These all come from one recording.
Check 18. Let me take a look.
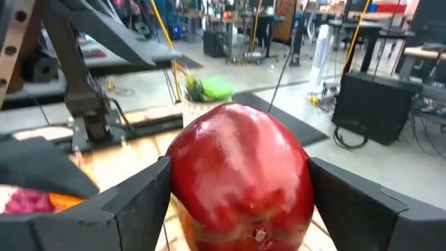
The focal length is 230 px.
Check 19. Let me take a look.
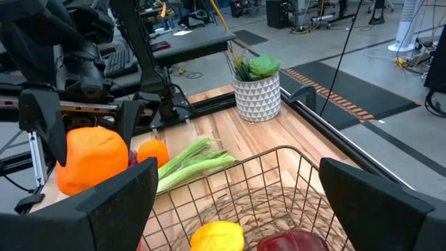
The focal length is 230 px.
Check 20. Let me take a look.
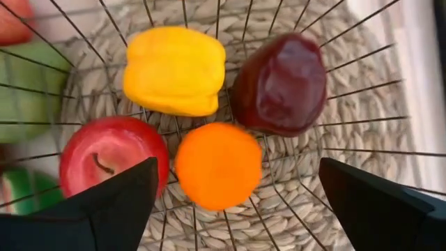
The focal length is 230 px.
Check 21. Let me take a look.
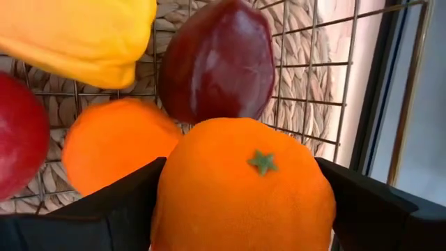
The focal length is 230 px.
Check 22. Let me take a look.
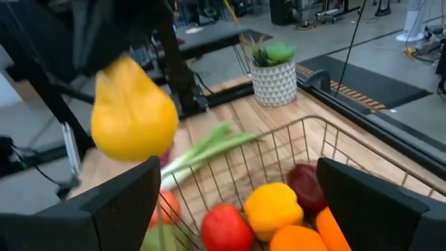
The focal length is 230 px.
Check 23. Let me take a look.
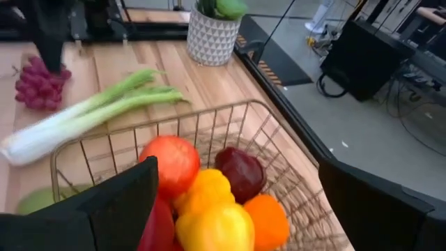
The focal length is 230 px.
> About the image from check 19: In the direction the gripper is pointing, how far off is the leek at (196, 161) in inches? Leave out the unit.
14.1
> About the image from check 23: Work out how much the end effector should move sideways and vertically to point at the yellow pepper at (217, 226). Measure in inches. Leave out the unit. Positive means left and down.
+0.6, +4.4
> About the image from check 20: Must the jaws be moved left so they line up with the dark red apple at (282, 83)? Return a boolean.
False
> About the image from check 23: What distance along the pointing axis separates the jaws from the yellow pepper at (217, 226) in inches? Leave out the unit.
2.9
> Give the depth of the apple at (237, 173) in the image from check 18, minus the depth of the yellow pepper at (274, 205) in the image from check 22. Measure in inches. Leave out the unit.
-9.1
